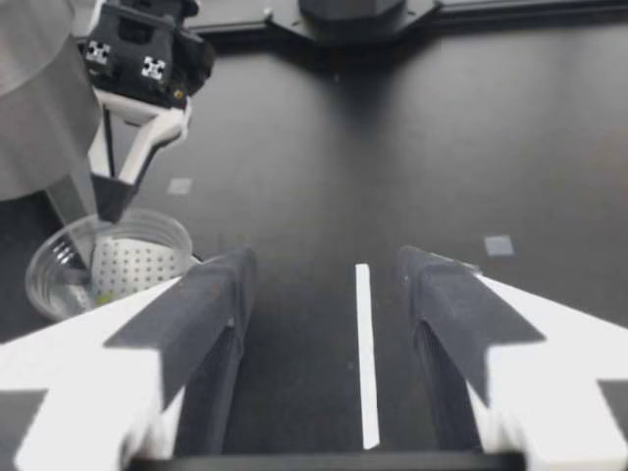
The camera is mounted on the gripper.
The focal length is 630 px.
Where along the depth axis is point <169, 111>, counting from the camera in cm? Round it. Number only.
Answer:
38
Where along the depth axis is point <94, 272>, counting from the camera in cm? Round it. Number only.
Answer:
46
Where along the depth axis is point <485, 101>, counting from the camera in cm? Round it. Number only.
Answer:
59
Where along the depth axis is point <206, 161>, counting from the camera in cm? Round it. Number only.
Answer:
57
